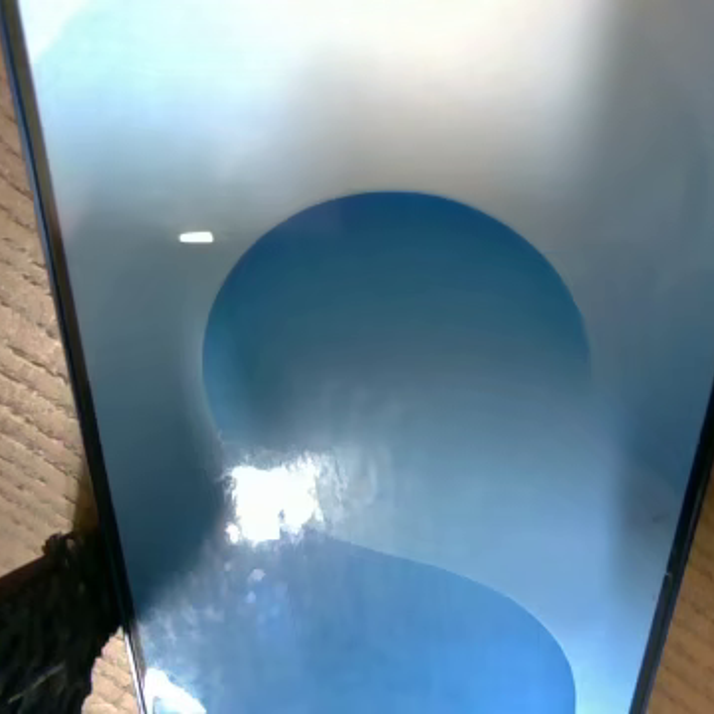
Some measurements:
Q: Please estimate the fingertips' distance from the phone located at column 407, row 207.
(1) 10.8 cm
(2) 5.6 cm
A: 2
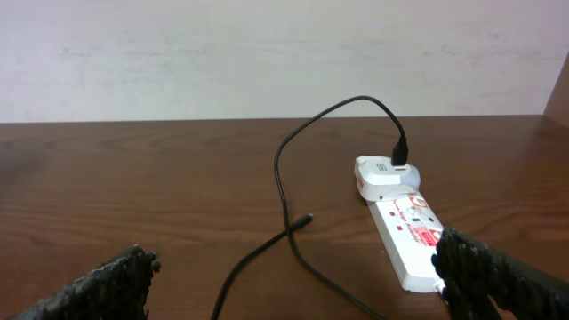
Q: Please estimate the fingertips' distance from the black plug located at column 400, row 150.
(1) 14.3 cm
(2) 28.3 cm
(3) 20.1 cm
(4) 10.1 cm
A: 2
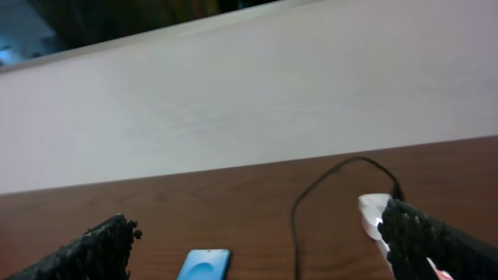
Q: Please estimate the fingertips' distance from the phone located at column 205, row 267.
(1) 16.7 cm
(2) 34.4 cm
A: 2
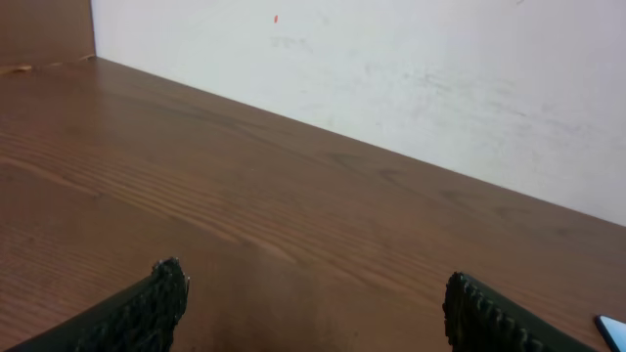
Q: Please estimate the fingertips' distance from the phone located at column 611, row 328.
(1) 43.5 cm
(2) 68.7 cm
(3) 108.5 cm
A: 1
